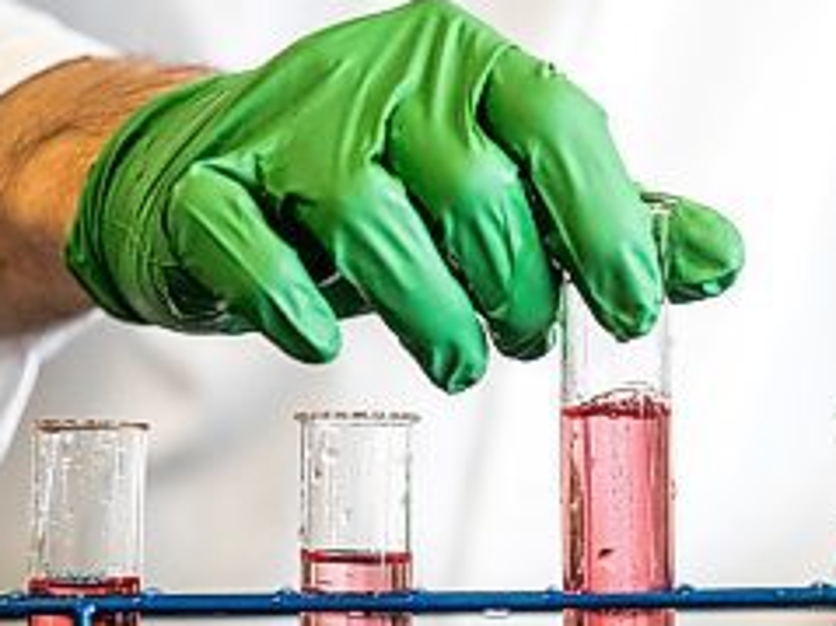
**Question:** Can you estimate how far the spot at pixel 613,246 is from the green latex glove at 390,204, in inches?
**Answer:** Roughly 2.1 in

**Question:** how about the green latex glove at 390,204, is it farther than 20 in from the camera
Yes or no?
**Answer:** Yes

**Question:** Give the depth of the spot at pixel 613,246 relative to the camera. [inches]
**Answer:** Roughly 38.5 in

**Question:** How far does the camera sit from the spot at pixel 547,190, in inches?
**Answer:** Roughly 39.0 in

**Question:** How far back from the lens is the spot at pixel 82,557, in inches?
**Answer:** Roughly 39.0 in

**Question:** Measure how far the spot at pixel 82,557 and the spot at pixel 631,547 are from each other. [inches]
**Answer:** Roughly 4.9 in

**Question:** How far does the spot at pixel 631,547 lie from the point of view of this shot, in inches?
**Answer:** Roughly 38.3 in

